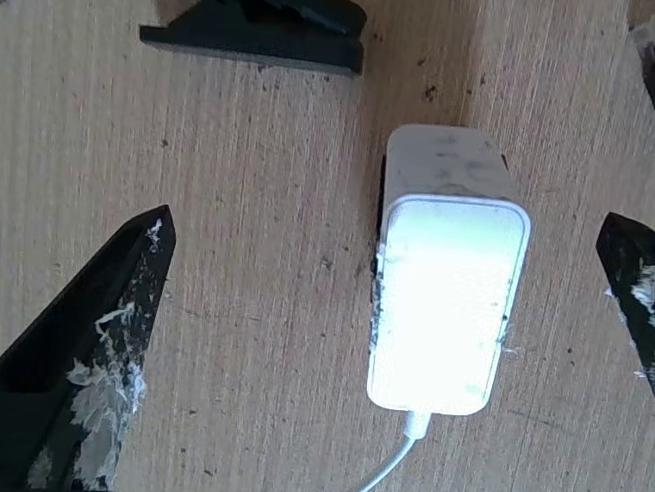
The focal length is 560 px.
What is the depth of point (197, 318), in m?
0.183
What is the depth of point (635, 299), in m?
0.106
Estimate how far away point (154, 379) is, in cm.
18.8
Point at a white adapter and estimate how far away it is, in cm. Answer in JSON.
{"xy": [456, 230], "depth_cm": 10.8}
